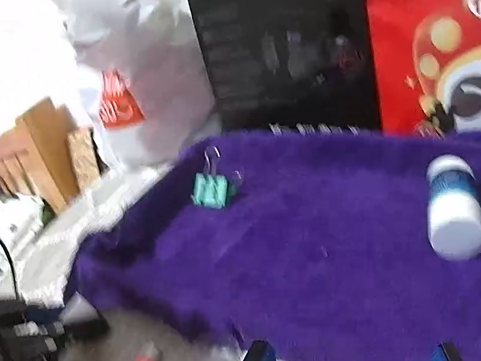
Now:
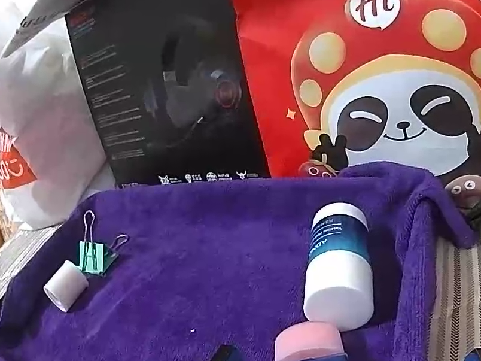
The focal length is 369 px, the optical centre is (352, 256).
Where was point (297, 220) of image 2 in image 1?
[412, 172]
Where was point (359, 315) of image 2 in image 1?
[475, 245]
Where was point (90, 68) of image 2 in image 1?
[208, 24]
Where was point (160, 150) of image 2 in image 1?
[275, 103]
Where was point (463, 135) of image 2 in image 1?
out of view
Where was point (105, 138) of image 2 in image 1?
[219, 89]
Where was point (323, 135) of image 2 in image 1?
[437, 103]
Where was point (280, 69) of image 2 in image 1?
[403, 44]
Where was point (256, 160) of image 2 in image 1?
[370, 118]
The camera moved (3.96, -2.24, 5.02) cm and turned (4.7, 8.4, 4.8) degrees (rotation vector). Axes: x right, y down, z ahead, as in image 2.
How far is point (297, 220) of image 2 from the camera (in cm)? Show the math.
In image 1: (412, 172)
Lens distortion: small
Without the rotation = (412, 172) rotated by (-4.7, -8.4, -4.8) degrees = (351, 202)
Disparity in x = 351 - 297 = 54 px
Pixels from centre = 351 - 352 = -1 px
Depth = (focal length * move right - pixels from centre * move ahead) / disparity = (369 * 3.96 - (-1) * 5.02) / 54 = (1461.24 - (-5.02)) / 54 = 1466.26 / 54 = 27.2 cm
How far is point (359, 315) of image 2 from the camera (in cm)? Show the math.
In image 1: (475, 245)
Lens distortion: small
Without the rotation = (475, 245) rotated by (-4.7, -8.4, -4.8) degrees = (417, 267)
Disparity in x = 417 - 359 = 58 px
Pixels from centre = 417 - 352 = 65 px
Depth = (focal length * move right - pixels from centre * move ahead) / disparity = (369 * 3.96 - 65 * 5.02) / 58 = (1461.24 - 326.3) / 58 = 1134.94 / 58 = 19.6 cm
